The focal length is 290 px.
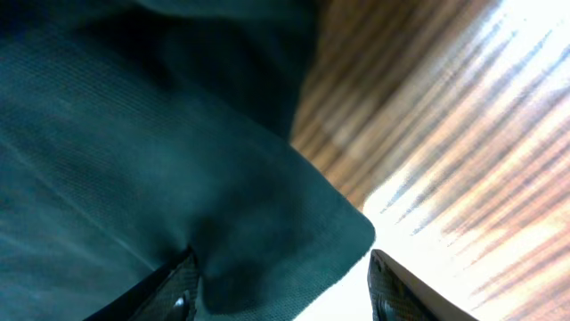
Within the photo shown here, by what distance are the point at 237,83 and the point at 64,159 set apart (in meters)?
0.062

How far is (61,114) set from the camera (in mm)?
87

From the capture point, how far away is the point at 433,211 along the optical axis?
103 mm

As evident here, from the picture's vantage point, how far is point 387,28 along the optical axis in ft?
0.255

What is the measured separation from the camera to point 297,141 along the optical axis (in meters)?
0.093

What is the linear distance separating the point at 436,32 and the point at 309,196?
0.062m

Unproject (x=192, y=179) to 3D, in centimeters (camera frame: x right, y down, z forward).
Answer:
(-3.2, 0.6, 9.9)

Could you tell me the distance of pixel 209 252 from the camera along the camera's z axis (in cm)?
10.9

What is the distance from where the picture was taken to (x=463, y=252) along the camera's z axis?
11.0 centimetres

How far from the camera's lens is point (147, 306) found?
6.2 centimetres

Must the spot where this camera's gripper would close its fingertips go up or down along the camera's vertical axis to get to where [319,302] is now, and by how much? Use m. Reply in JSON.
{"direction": "down", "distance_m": 0.027}

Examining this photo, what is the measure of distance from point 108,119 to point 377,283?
97 mm

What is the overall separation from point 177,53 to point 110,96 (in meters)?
0.024

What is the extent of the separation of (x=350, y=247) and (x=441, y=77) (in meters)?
0.065

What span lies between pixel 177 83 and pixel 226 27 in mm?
22

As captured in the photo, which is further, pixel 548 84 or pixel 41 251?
pixel 41 251

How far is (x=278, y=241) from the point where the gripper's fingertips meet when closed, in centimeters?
1.2

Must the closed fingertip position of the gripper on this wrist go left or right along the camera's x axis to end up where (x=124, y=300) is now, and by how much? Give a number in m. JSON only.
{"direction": "left", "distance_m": 0.034}

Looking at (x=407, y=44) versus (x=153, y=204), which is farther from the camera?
(x=153, y=204)

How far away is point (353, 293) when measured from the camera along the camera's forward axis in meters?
0.120

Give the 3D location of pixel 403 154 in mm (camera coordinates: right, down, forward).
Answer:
(38, -2, 94)

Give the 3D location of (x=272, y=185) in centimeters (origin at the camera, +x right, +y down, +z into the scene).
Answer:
(-0.4, 0.8, 9.9)

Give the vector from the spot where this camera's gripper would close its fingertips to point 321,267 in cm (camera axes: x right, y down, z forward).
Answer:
(1.5, 0.7, 1.7)

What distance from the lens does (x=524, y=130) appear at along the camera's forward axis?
8.9cm
